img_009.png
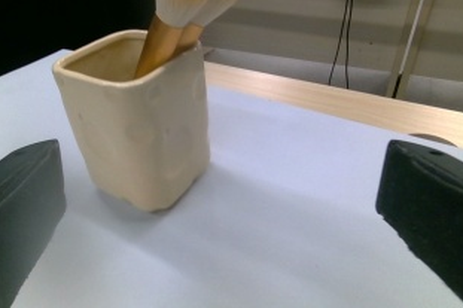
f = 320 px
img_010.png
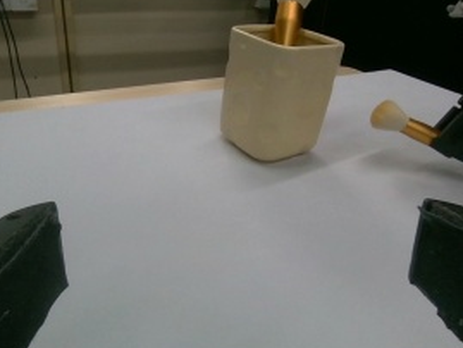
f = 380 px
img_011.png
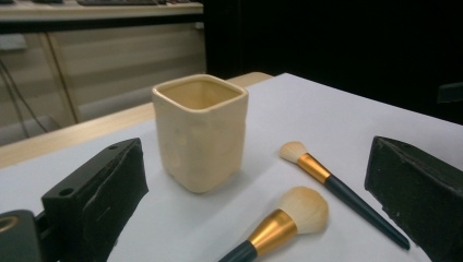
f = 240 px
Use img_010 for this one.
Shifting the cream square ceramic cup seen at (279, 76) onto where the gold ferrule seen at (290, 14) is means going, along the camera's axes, 1.8 cm right, 6.9 cm up and 3.7 cm forward.
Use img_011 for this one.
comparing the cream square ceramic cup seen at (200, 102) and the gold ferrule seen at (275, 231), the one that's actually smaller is the gold ferrule.
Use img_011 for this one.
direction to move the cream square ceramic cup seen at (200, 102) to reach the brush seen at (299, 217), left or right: right
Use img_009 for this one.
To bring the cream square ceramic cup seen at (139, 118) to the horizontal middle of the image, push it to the right.
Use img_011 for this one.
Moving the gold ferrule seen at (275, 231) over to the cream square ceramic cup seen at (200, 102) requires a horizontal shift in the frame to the left.
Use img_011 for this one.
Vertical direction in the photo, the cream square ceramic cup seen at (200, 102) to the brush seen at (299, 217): down.
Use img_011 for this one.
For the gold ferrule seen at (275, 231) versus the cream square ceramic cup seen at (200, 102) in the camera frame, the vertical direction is down.
